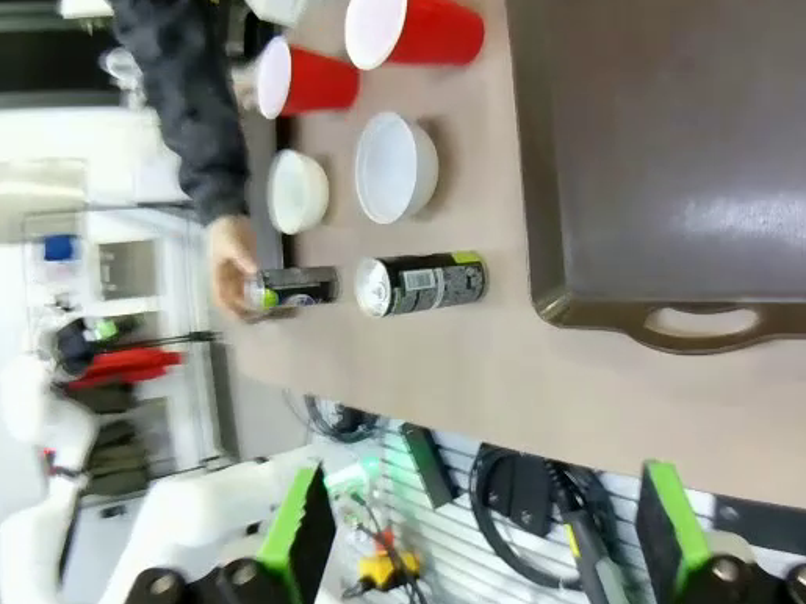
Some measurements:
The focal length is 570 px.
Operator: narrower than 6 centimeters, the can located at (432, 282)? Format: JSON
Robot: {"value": true}
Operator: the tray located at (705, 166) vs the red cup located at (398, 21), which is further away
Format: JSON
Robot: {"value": "red cup"}
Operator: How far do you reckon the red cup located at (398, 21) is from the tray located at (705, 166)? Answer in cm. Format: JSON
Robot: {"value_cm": 30}
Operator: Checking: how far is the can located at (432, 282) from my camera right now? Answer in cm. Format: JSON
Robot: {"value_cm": 49}
